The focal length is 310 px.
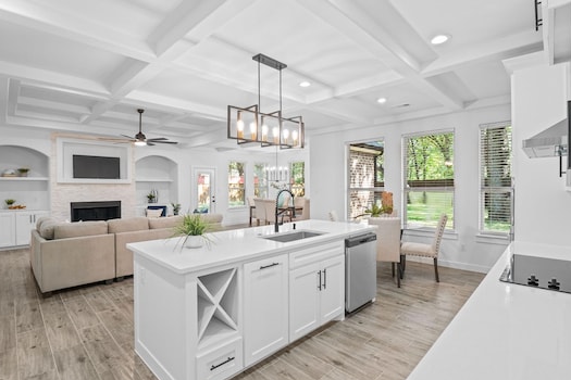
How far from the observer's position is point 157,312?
216cm

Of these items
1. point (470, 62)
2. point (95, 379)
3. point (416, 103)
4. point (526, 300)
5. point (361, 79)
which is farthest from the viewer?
point (416, 103)

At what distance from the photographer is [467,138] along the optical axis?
17.2 ft

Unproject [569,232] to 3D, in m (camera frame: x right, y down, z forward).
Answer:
(2.01, 0.31, 2.30)

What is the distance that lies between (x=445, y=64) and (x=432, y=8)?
0.95 meters

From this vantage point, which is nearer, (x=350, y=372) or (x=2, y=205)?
(x=350, y=372)

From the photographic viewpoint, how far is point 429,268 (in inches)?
207

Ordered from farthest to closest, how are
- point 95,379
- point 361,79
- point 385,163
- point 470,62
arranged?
point 385,163
point 361,79
point 470,62
point 95,379

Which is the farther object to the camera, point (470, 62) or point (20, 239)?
point (20, 239)

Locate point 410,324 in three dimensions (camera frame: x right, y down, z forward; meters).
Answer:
(1.25, 1.35, 3.17)

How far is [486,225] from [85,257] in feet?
19.8

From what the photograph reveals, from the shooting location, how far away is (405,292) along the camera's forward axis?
405cm

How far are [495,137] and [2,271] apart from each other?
8.18 m

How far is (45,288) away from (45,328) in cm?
97

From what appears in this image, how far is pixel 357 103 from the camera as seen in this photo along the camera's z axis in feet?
17.4

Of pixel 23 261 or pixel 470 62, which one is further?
pixel 23 261

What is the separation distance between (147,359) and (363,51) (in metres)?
3.46

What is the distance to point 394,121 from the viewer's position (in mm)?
5952

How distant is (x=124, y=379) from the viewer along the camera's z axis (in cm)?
217

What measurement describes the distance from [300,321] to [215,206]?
26.0 feet

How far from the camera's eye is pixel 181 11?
2400mm

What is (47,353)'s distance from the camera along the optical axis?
2.48 metres

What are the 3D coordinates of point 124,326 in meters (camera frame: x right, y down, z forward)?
(-1.62, 1.37, 2.99)
